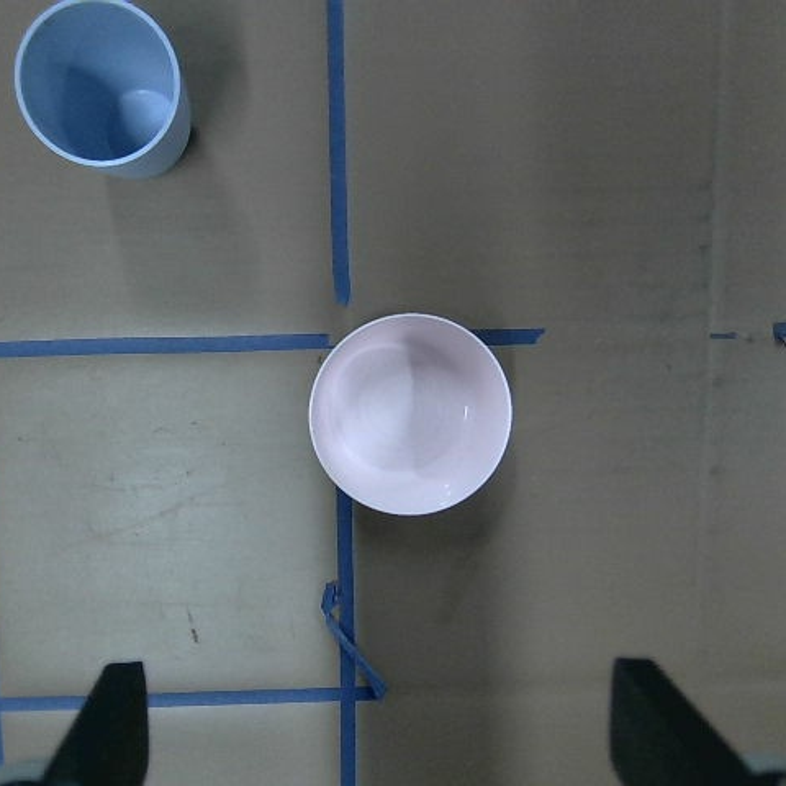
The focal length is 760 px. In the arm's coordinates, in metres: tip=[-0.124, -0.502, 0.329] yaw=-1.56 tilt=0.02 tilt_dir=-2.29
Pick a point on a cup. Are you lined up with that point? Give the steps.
Cup: pixel (99, 85)
Where the gripper would land: (334, 425)
Error right in the image ≈ -0.136 m
Error up in the image ≈ 0.203 m
Image right, in the arm's axes = (cos(yaw), sin(yaw)) = (cos(-1.56), sin(-1.56)) = (0.011, -1.000)
Image up, in the arm's axes = (-sin(yaw), cos(yaw)) = (1.000, 0.011)
Move = error right × image right + error up × image up = -0.136 × (0.011, -1.000) + 0.203 × (1.000, 0.011) = (0.202, 0.138) m
Target = tip + move = (-0.124, -0.502) + (0.202, 0.138) = (0.078, -0.364) m
Length of the move = √(0.202² + 0.138²) = 0.245 m
Lined up (within 0.02 m)? 0.245 ≥ 0.02, so no
